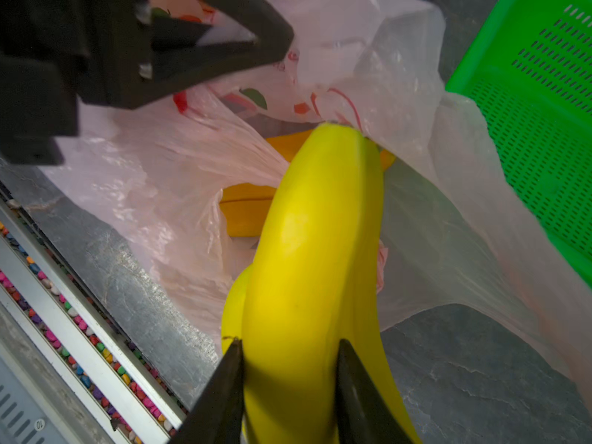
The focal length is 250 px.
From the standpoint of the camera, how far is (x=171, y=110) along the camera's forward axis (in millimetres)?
116

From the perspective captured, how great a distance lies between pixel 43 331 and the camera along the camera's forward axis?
268 millimetres

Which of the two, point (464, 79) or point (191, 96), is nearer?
point (191, 96)

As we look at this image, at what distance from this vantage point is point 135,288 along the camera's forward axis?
10.86 inches

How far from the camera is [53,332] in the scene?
26.6cm

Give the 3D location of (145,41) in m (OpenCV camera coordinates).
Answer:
(-0.052, -0.058, 0.082)

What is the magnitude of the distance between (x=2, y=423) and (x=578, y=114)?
75.2 centimetres

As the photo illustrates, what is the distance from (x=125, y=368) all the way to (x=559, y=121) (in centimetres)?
61.5

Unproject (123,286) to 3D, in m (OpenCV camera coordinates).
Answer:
(-0.196, 0.068, 0.275)

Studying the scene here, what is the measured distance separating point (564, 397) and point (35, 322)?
599 millimetres

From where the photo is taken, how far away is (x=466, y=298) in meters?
0.304

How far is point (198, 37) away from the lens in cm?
10.2

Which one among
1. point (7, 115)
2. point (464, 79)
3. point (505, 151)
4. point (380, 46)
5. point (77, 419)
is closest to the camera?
point (7, 115)

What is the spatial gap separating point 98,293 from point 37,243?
0.304 feet

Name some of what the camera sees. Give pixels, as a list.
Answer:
- banana [313, 230]

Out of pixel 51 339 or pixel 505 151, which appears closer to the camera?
pixel 51 339

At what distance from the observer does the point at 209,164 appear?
0.130m

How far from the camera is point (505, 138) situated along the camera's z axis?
334 mm
